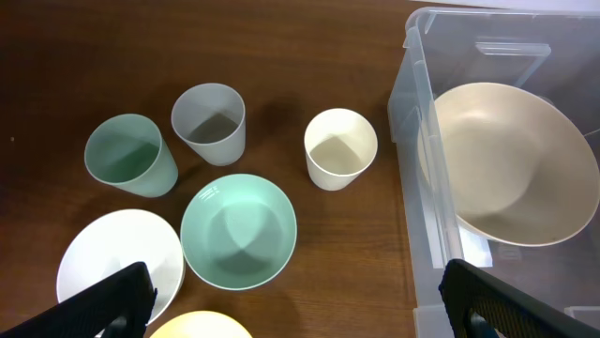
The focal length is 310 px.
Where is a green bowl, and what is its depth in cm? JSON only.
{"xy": [238, 223], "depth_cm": 36.3}
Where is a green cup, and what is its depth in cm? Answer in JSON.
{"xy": [129, 162], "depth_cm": 36.6}
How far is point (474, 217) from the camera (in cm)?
36.5
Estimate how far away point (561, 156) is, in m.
0.342
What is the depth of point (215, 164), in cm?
38.3
